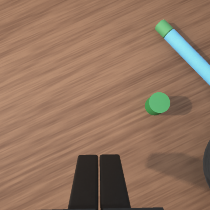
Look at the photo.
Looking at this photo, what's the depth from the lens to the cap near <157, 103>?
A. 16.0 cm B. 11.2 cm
A.
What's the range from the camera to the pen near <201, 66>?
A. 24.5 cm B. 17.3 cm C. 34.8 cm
B.
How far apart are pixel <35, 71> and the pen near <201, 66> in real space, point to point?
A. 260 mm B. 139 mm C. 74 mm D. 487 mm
B.
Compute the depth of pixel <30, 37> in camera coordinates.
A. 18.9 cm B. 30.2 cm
A.
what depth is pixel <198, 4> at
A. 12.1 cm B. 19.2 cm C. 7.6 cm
B.
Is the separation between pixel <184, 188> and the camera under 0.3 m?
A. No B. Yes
B.
